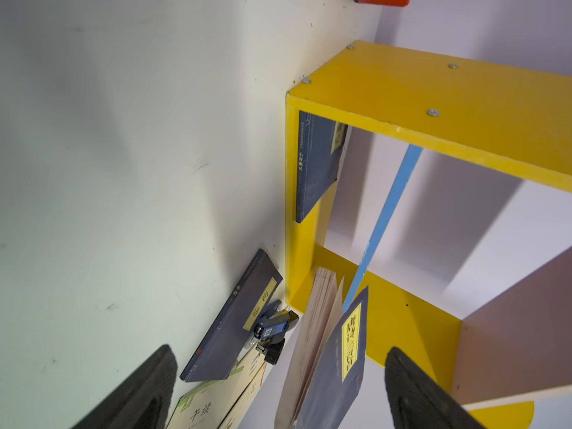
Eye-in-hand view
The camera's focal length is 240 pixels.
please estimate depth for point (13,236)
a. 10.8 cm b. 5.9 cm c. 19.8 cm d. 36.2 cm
a

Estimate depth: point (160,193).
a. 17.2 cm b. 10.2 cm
a

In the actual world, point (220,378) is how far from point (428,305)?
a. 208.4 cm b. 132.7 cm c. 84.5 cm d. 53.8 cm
d

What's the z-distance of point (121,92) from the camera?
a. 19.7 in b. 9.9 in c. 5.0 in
c

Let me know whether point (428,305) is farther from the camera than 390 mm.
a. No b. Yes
b

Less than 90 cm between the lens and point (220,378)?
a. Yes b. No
a

